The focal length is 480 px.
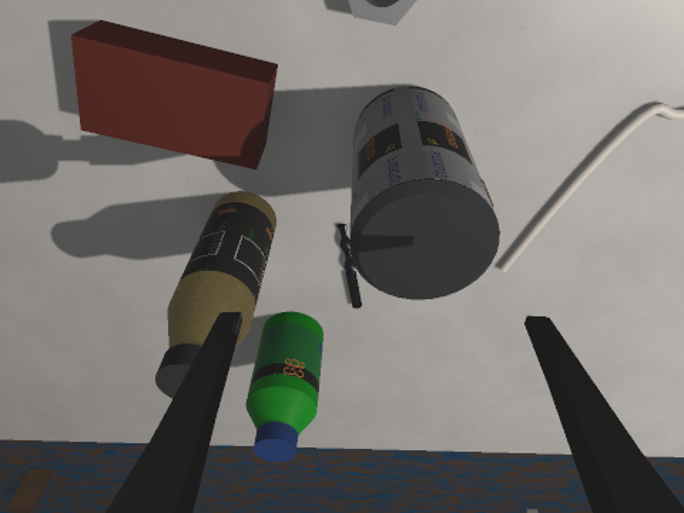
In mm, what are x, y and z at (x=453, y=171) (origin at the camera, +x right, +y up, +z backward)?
(47, 36, -203)

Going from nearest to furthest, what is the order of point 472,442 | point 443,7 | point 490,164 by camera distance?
point 443,7
point 490,164
point 472,442

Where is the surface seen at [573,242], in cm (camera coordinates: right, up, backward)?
(17.0, 1.0, -35.4)

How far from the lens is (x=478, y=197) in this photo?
7.78 inches

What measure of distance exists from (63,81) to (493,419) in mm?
468

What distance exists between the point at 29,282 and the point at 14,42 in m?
0.200

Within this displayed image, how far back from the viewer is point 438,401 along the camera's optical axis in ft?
1.557

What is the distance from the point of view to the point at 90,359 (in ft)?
1.495

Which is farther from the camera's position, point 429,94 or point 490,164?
point 490,164

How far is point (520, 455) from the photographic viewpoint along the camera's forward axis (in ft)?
7.248

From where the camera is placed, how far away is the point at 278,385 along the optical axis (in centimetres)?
34.7

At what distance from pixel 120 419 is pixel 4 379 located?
118mm

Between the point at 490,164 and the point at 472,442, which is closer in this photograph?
the point at 490,164

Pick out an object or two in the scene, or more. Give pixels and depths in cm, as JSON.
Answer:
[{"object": "block", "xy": [173, 93], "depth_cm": 26.0}, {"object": "bottle", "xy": [217, 280], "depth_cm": 26.2}, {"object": "can", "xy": [418, 198], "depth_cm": 19.5}]

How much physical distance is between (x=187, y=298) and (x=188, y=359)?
0.038 meters

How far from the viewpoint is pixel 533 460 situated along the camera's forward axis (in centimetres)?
223.4

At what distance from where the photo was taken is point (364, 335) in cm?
42.2

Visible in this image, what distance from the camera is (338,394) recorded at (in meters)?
0.474
